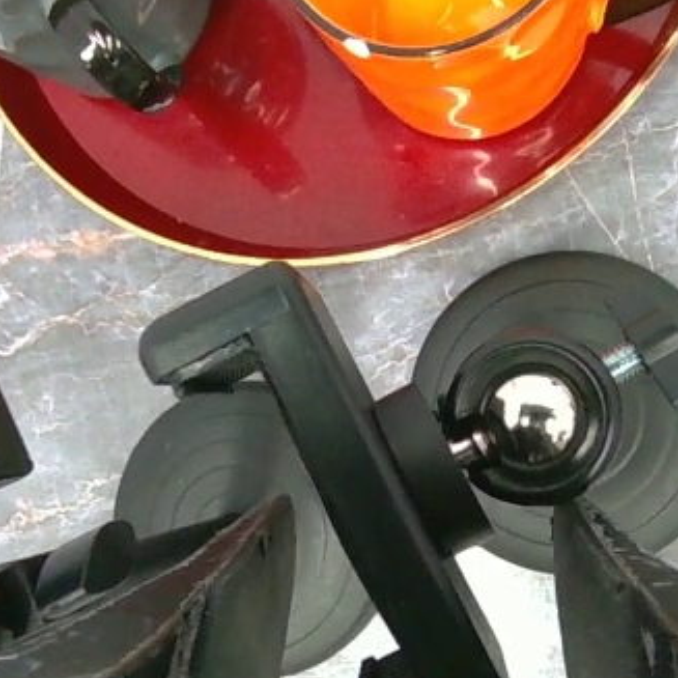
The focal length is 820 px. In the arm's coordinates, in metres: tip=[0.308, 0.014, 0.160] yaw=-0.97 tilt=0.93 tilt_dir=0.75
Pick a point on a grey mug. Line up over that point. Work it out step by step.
Grey mug: pixel (92, 1)
Going straight down, the gripper lands at: (423, 515)
Offset right in the picture ≈ -0.112 m
Offset up in the picture ≈ 0.144 m
Picture right, in the arm's axes = (cos(yaw), sin(yaw)) = (cos(-0.97), sin(-0.97)) = (0.565, -0.825)
Picture up, in the arm's axes = (-sin(yaw), cos(yaw)) = (0.825, 0.565)
Move = offset right * picture right + offset up * picture up = -0.112 * (0.565, -0.825) + 0.144 * (0.825, 0.565) = (0.056, 0.174) m
Target = tip + move = (0.308, 0.014) + (0.056, 0.174) = (0.364, 0.188) m
Length of the move = sqrt(0.056^2 + 0.174^2) = 0.183 m
Lined up before the move (within 0.02 m)? 0.183 >= 0.02, so no
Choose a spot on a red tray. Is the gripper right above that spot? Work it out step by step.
Red tray: pixel (276, 160)
Going straight down, the gripper lands at: (423, 515)
Offset right in the picture ≈ -0.086 m
Offset up in the picture ≈ 0.120 m
Picture right, in the arm's axes = (cos(yaw), sin(yaw)) = (cos(-0.97), sin(-0.97)) = (0.565, -0.825)
Picture up, in the arm's axes = (-sin(yaw), cos(yaw)) = (0.825, 0.565)
Move = offset right * picture right + offset up * picture up = -0.086 * (0.565, -0.825) + 0.120 * (0.825, 0.565) = (0.050, 0.139) m
Target = tip + move = (0.308, 0.014) + (0.050, 0.139) = (0.358, 0.153) m
Length of the move = sqrt(0.050^2 + 0.139^2) = 0.148 m
Lined up (within 0.02 m)? 0.148 >= 0.02, so no
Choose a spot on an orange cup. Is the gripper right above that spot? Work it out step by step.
Orange cup: pixel (465, 15)
Going straight down, the gripper lands at: (423, 515)
Offset right in the picture ≈ -0.012 m (as if seen from straight overhead; perspective puts the point's pixel right of the landing spot)
Offset up in the picture ≈ 0.162 m
Picture right, in the arm's axes = (cos(yaw), sin(yaw)) = (cos(-0.97), sin(-0.97)) = (0.565, -0.825)
Picture up, in the arm's axes = (-sin(yaw), cos(yaw)) = (0.825, 0.565)
Move = offset right * picture right + offset up * picture up = -0.012 * (0.565, -0.825) + 0.162 * (0.825, 0.565) = (0.127, 0.101) m
Target = tip + move = (0.308, 0.014) + (0.127, 0.101) = (0.435, 0.115) m
Length of the move = sqrt(0.127^2 + 0.101^2) = 0.162 m
Lined up (within 0.02 m)? 0.162 >= 0.02, so no
